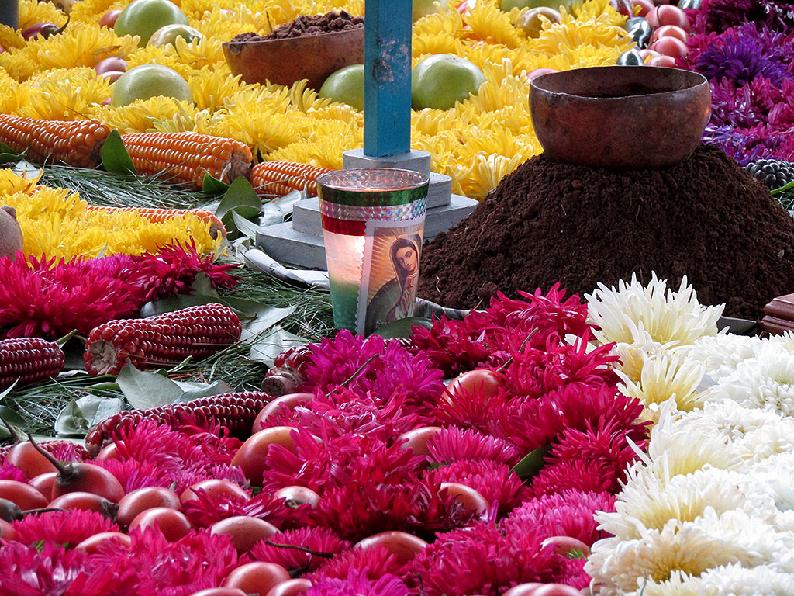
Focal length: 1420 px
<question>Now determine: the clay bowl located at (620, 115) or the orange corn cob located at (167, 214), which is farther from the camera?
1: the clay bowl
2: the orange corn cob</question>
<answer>2: the orange corn cob</answer>
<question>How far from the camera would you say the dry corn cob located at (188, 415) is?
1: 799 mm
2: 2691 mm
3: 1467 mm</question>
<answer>1: 799 mm</answer>
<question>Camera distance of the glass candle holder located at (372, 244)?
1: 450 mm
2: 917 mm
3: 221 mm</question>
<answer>2: 917 mm</answer>
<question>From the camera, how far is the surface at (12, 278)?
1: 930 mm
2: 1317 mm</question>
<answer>1: 930 mm</answer>
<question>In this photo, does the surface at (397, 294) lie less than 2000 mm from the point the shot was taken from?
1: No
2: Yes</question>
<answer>2: Yes</answer>
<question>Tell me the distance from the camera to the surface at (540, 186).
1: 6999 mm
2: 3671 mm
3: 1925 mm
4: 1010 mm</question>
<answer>4: 1010 mm</answer>
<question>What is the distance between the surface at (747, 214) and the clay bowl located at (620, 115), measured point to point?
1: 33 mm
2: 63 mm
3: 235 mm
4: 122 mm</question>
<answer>4: 122 mm</answer>
